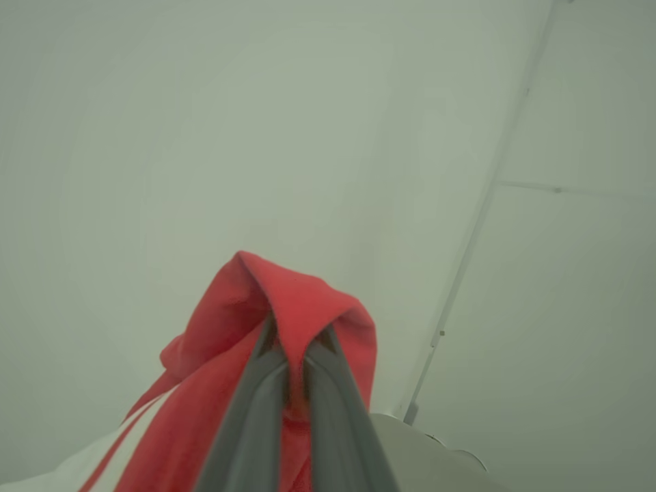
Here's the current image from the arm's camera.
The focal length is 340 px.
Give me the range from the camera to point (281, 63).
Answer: From the viewpoint of this photo, point (281, 63) is 18.1 inches away.
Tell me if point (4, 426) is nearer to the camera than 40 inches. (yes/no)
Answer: Yes
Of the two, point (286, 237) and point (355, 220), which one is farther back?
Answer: Comparing point (286, 237) with point (355, 220), the object at greater depth is point (355, 220).
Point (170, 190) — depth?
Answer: By my estimate, point (170, 190) is 16.7 inches from the camera.
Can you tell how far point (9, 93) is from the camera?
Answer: The camera is separated from point (9, 93) by 11.8 inches.
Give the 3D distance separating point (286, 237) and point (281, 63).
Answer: A straight line from point (286, 237) to point (281, 63) would be 10.1 inches long.
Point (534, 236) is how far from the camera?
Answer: Relative to the camera, point (534, 236) sits at a depth of 38.2 inches.
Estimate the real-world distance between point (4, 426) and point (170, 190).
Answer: The distance separating point (4, 426) and point (170, 190) is roughly 15.1 inches.
